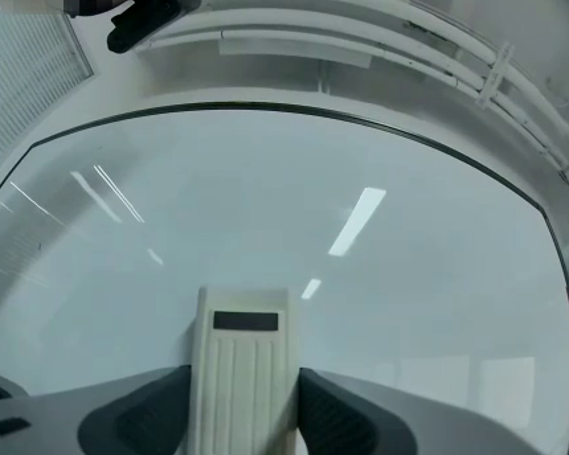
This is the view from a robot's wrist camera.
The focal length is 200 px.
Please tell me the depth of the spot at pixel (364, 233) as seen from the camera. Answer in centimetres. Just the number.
16.9
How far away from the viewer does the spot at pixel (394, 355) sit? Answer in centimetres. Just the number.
11.5
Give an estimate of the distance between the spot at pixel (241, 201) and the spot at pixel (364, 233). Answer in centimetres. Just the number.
10.8
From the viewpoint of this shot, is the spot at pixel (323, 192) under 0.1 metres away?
No.
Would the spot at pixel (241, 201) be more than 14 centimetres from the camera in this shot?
Yes.
